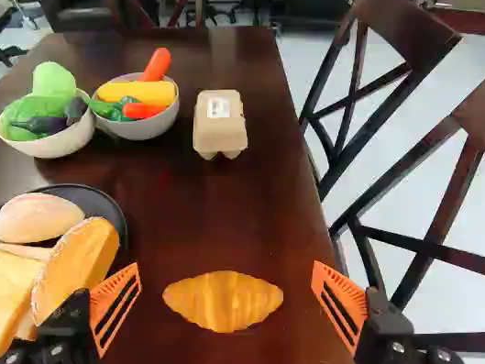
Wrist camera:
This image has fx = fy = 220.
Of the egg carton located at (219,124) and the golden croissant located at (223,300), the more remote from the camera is the egg carton.
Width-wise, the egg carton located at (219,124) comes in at 9.1 centimetres.
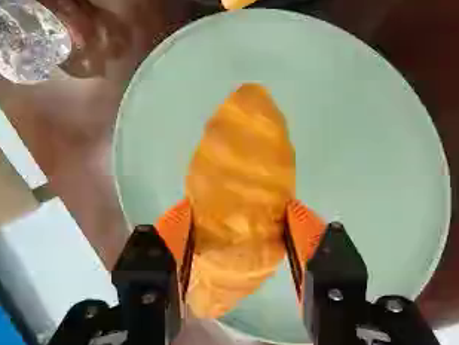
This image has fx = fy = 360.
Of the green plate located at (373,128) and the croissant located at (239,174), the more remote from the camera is the green plate.
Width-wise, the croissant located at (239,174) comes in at 5.2 centimetres.
